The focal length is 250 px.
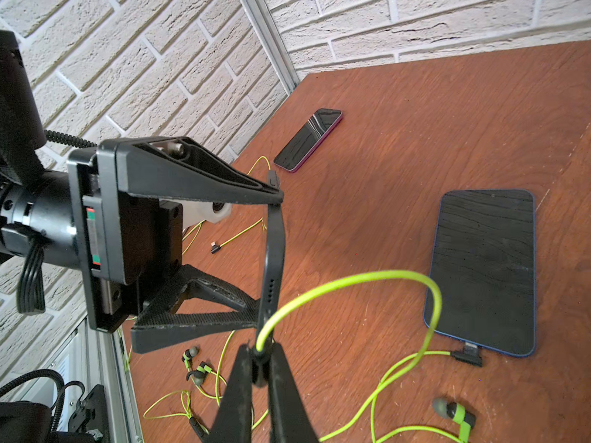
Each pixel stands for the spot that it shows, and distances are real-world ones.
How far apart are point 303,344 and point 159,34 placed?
58.5 cm

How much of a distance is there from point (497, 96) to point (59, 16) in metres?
0.666

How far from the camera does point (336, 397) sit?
0.242 metres

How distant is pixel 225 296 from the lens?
0.526ft

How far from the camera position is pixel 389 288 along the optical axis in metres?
0.275

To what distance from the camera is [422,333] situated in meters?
0.244

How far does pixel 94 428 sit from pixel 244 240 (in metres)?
0.331

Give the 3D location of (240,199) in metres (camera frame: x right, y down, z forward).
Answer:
(-0.027, -0.010, 0.116)

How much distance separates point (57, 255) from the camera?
0.116m

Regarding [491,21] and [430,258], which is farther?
[491,21]

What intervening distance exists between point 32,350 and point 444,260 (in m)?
0.772

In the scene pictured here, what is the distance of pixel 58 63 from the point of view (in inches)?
14.74

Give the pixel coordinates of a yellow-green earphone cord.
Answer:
(361, 277)

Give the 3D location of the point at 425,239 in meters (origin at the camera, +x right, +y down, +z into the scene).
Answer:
(0.135, 0.017, 0.288)

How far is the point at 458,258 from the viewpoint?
260 mm

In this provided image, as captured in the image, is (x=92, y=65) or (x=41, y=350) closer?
(x=92, y=65)

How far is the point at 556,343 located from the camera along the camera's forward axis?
210 millimetres

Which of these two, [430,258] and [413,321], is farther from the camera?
[430,258]
